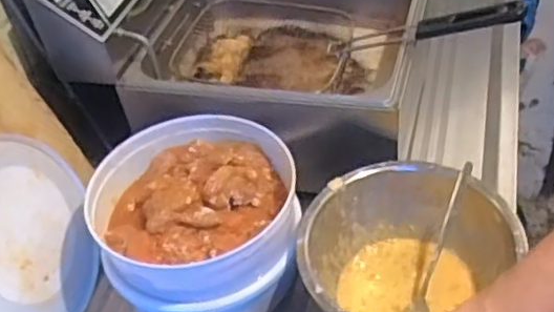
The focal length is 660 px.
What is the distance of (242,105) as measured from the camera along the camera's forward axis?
73.9cm

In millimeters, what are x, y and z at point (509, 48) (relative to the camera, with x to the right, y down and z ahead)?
(259, -119, 726)

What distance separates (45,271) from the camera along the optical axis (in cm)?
68.7

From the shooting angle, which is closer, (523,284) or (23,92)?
(523,284)

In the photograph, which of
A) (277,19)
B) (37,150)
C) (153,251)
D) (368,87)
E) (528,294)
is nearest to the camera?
(528,294)

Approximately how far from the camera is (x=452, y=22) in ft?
2.387

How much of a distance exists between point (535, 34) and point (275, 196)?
0.865 meters

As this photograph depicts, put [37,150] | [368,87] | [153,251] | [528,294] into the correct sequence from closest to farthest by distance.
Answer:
[528,294] → [153,251] → [37,150] → [368,87]

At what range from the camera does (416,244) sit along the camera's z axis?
727 mm

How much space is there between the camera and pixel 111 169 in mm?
705

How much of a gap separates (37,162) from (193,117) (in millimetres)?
171

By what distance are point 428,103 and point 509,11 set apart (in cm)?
14.6

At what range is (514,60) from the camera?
0.734m

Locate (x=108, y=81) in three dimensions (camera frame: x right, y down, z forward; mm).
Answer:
(-198, -87, 784)

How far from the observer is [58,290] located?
27.42 inches

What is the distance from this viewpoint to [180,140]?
747 mm

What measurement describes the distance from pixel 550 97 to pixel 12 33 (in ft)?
3.806

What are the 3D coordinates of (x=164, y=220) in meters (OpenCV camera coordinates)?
(-0.110, 0.063, 0.645)

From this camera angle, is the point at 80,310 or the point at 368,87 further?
the point at 368,87

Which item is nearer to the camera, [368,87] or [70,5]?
[70,5]

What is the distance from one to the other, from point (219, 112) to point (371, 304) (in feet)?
0.883

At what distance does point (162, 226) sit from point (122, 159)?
0.109 m

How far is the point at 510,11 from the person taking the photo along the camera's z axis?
0.707 m
